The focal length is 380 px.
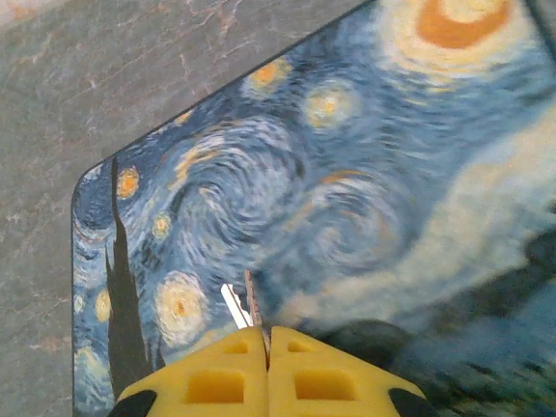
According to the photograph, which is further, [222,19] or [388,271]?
[222,19]

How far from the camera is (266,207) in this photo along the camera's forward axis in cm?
11.3

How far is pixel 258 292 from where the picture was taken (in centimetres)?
10.6

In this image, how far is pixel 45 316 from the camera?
279mm

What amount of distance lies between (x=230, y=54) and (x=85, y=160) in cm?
14.6

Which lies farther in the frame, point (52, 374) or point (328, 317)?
point (52, 374)

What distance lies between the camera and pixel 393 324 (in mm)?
91

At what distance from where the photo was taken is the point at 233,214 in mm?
117

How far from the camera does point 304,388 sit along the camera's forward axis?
7.3cm

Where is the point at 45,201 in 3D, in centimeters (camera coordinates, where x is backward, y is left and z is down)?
(-30.9, 19.4, -0.6)

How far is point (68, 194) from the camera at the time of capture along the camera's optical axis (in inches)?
11.64

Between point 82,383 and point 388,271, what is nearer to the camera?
point 388,271

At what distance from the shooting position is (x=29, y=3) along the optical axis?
0.420 meters

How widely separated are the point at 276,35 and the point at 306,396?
20.7cm

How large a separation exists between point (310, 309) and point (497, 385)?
4.5cm

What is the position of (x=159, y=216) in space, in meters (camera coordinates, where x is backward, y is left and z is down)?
(-0.133, 0.042, 0.003)

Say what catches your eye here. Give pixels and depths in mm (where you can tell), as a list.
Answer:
- key (239,308): 108 mm
- tin (363,171)

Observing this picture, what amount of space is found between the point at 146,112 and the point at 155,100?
11mm
